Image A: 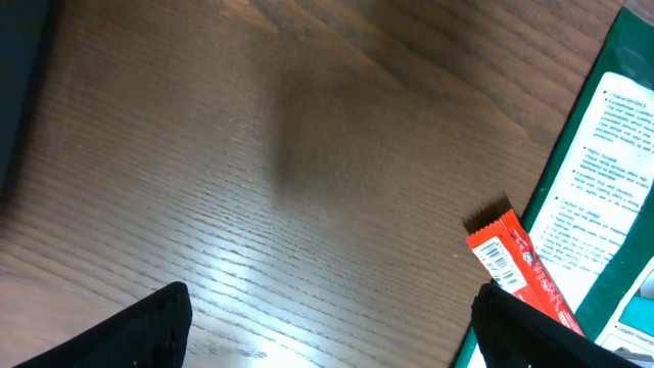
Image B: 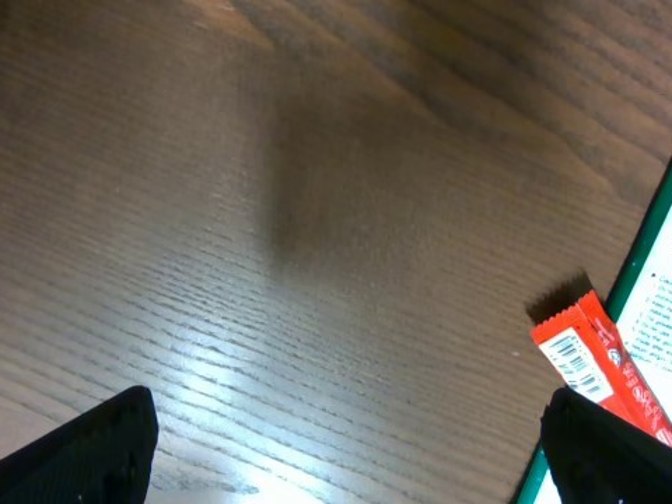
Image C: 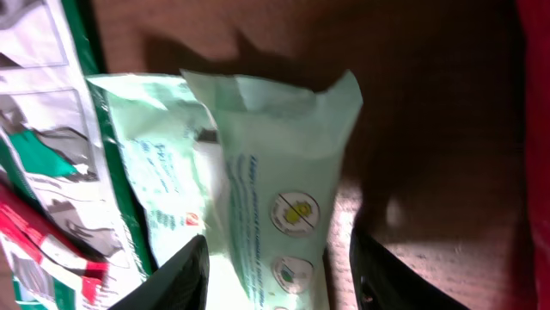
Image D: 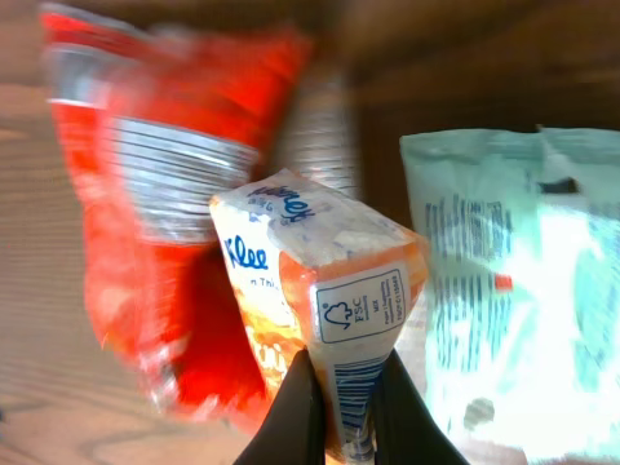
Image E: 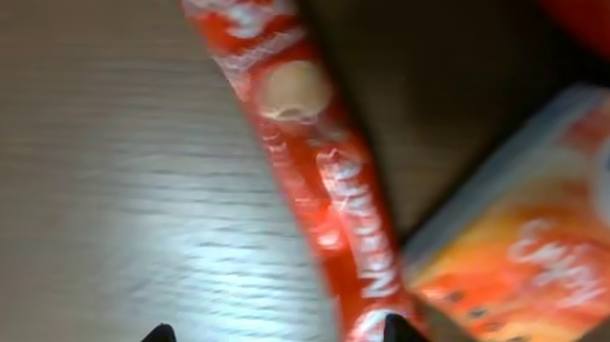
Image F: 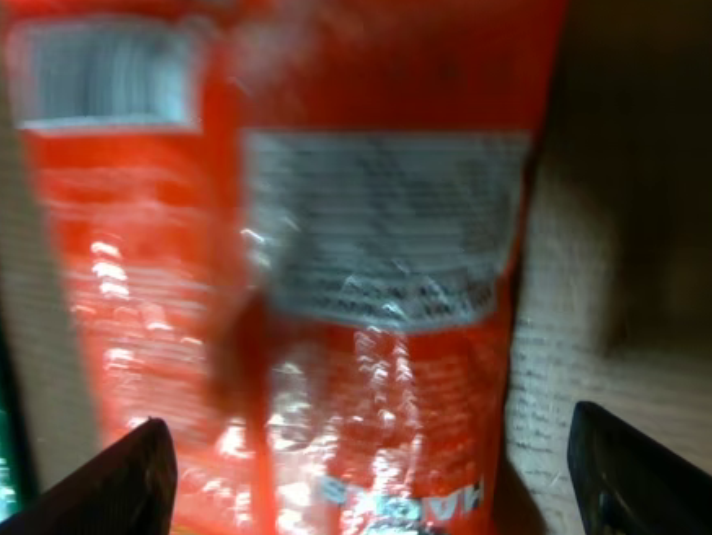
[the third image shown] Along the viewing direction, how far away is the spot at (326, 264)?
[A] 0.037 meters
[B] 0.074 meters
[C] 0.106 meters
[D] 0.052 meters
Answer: C
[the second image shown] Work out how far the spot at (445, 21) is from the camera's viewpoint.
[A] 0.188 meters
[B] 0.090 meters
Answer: A
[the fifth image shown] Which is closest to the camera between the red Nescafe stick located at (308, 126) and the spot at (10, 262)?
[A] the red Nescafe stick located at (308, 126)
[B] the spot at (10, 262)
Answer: A
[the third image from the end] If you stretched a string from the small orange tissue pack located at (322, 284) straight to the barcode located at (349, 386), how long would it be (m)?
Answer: 0.021 meters.
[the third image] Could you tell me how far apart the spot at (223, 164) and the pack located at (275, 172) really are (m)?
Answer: 0.015 meters.
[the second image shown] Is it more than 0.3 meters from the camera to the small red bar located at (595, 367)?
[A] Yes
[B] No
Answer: B
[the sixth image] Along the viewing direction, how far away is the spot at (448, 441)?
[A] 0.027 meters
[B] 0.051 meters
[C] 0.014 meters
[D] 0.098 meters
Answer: D
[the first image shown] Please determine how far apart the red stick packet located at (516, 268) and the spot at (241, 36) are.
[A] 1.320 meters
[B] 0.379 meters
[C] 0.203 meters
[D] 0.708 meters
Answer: C
